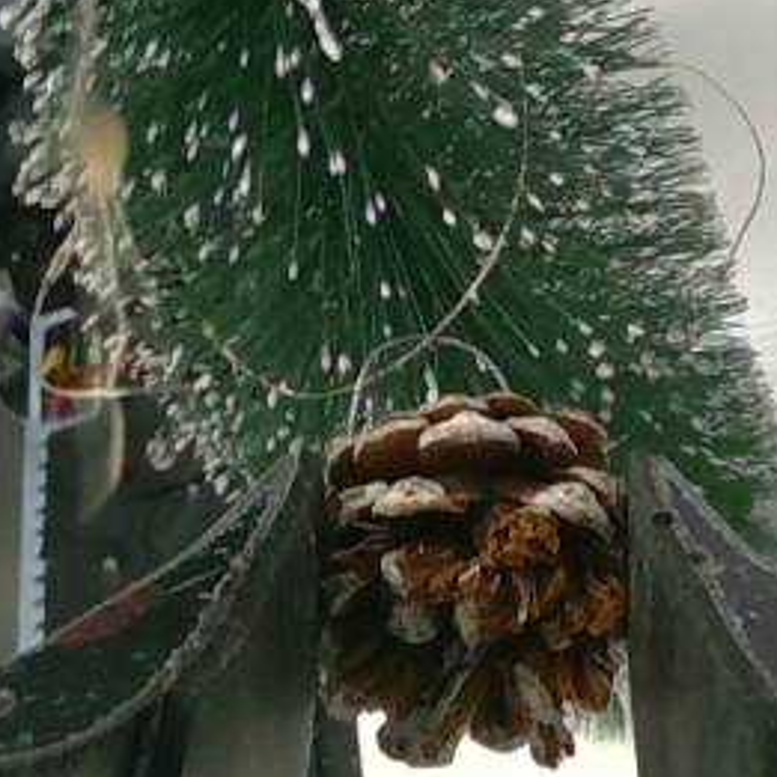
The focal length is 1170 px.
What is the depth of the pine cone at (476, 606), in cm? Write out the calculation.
True span: about 3.9 cm
Edges: (474, 738), (480, 396)
Span in the image = sqrt((480 - 474)^2 + (738 - 396)^2) = 342 px
Distance = focal length * true span / span in the image = 1170 * 3.9 / 342 = 13.3 cm
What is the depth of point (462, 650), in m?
0.131
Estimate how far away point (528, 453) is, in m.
0.137
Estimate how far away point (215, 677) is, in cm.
8.3
